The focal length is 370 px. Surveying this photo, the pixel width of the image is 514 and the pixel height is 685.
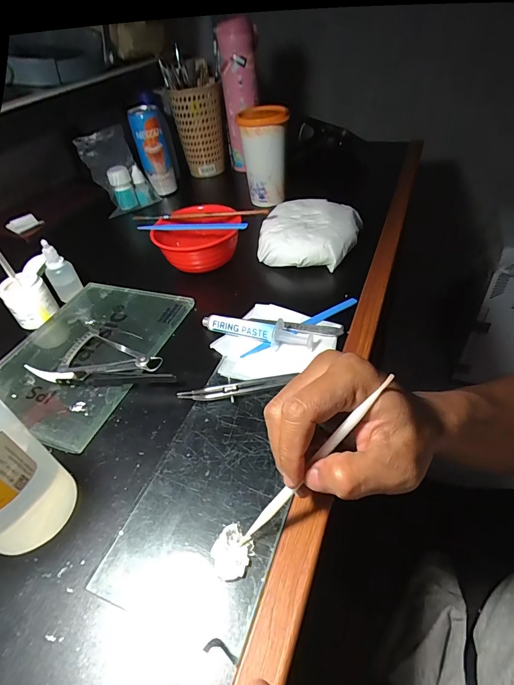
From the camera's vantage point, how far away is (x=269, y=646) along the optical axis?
19.4 cm

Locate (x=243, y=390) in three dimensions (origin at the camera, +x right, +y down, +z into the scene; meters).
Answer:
(-0.011, 0.040, 0.311)

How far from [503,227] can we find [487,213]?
0.077 m

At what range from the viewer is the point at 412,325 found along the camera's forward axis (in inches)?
48.33

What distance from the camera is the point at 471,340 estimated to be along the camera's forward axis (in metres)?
1.118

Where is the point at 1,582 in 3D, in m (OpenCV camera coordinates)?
(-0.160, 0.150, 0.233)

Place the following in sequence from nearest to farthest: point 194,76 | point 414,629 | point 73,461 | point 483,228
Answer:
point 73,461 → point 414,629 → point 194,76 → point 483,228

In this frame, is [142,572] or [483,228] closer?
[142,572]

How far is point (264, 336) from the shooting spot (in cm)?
35.2

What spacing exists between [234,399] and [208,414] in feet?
0.082

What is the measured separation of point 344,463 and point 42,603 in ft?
0.655

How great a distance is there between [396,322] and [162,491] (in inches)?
45.08

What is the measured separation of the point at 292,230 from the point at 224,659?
0.393 m

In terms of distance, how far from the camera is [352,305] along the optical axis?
15.31 inches

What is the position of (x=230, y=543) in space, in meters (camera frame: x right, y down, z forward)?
(-0.017, 0.125, 0.231)

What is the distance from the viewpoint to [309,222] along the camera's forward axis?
456 millimetres

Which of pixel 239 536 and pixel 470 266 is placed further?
pixel 470 266

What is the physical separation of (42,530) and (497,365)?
126.2 cm

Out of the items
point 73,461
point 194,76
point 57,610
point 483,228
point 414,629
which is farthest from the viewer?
point 483,228

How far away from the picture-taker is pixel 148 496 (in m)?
0.262

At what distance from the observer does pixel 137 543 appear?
24.0cm

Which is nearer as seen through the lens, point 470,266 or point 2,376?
point 2,376

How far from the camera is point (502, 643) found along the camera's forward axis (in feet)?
0.930
